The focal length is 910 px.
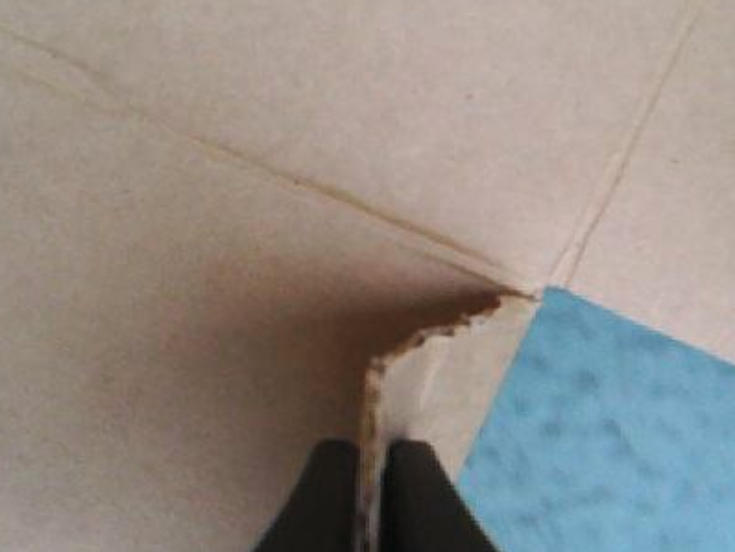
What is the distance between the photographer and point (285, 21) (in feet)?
0.44

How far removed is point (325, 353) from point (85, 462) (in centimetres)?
4.2

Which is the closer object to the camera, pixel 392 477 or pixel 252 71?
pixel 392 477

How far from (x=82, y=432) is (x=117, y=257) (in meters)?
0.03

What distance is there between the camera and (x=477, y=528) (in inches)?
3.75

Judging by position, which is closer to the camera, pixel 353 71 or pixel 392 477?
pixel 392 477

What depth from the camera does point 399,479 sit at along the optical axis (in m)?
0.11

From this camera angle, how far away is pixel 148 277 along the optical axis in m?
0.14

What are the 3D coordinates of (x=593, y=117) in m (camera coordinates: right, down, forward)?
(0.036, -0.025, 0.145)

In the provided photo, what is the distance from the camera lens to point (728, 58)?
0.15 meters

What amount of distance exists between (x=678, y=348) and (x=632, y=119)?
0.04 m

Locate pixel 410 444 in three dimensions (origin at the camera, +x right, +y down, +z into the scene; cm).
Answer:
(0.6, 2.2, 11.7)

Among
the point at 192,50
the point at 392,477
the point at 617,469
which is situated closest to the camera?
the point at 392,477

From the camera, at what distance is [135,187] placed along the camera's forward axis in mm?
137

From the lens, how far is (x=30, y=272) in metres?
0.14

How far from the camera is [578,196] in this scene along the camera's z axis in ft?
0.48

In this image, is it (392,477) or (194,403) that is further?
(194,403)

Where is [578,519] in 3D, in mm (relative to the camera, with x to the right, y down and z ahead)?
(37, 43, 161)

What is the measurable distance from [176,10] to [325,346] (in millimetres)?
56

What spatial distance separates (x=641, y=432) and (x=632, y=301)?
24 mm

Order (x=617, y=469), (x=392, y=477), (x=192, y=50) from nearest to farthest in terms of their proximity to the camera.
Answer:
(x=392, y=477)
(x=192, y=50)
(x=617, y=469)

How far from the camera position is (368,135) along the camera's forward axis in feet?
0.46

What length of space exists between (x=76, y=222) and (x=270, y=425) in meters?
0.04
